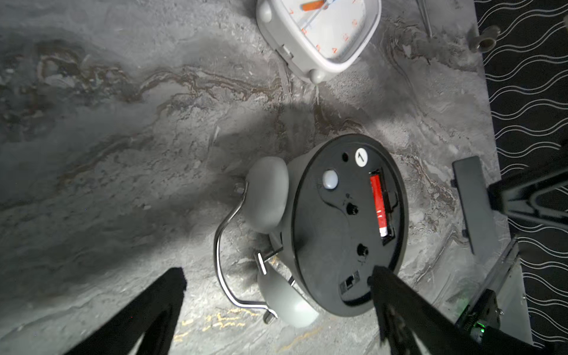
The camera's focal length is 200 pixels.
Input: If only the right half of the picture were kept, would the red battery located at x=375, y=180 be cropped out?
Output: no
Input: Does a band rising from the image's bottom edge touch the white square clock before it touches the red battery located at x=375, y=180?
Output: no
